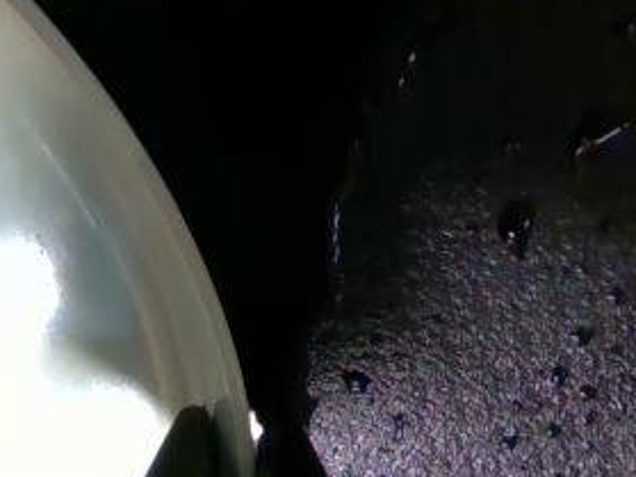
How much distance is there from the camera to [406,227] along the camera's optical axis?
0.308 ft

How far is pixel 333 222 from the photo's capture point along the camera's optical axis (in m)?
0.093

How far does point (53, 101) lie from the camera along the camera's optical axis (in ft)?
0.277

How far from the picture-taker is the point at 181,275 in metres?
0.093

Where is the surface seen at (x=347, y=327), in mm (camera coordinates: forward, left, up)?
(99, -4, -12)

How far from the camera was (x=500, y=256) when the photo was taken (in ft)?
0.316

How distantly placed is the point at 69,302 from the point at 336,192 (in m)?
0.038

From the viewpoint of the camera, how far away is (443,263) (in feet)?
0.315

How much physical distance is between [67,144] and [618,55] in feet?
0.212

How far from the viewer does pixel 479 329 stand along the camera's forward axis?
0.328 feet

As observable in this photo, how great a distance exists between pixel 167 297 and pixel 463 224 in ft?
0.125

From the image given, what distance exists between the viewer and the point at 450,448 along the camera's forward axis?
107 mm

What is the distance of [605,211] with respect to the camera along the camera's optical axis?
9.4 centimetres

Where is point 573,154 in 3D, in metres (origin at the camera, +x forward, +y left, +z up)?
(0.091, -0.030, 0.010)

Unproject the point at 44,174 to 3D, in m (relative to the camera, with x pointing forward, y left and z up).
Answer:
(0.088, 0.034, 0.008)

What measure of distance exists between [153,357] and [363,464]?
0.034 meters

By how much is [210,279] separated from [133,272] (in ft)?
0.033
